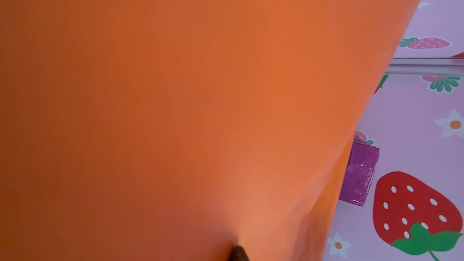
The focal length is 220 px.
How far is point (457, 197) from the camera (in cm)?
49.9
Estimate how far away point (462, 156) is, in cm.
49.8
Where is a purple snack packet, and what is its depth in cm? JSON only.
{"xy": [364, 154], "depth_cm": 48.8}
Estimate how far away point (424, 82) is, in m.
0.54
